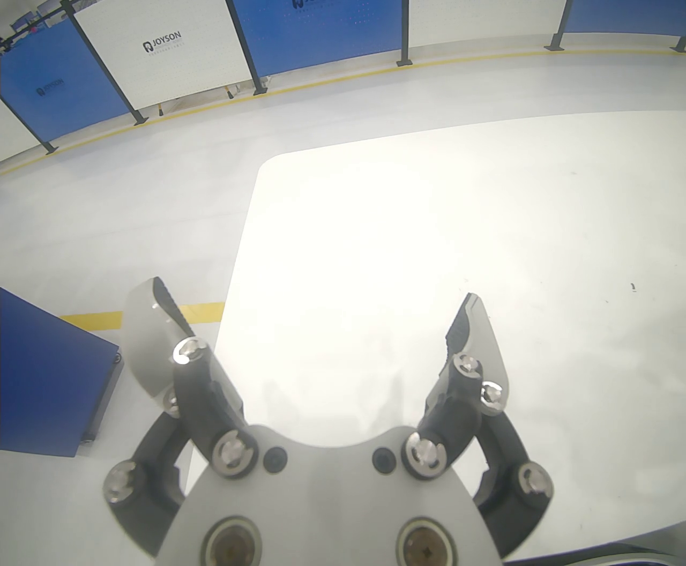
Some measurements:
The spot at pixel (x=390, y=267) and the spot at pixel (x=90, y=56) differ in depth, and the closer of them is the spot at pixel (x=390, y=267).
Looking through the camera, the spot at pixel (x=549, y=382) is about twenty-three centimetres away.
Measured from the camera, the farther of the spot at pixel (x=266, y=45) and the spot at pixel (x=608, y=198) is the spot at pixel (x=266, y=45).
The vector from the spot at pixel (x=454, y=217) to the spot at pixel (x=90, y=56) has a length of three hundred ninety-four centimetres.
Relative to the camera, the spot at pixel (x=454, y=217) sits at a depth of thirty-six centimetres.
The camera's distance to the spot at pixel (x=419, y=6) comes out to one hundred ninety-nine centimetres.
